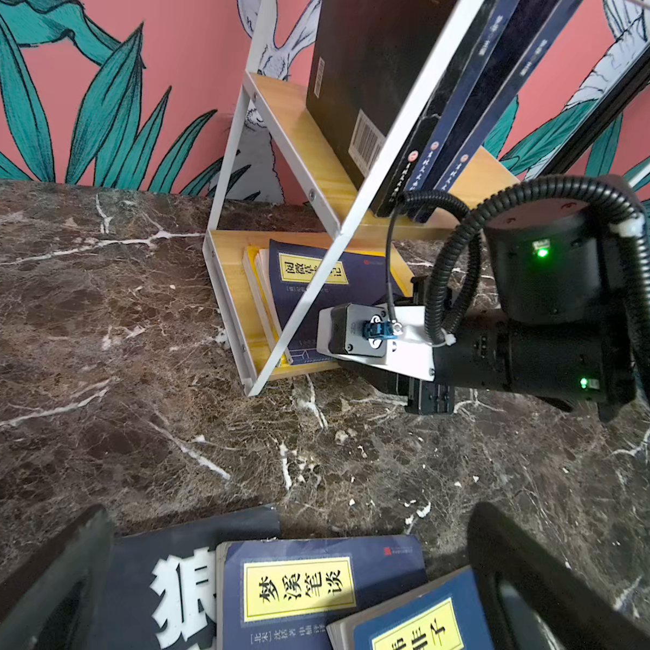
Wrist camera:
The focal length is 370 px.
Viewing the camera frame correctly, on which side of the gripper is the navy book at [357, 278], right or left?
Right
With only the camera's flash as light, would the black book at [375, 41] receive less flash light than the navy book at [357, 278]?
No
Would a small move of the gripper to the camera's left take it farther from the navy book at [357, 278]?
Yes
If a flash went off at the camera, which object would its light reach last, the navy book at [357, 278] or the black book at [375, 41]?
The navy book
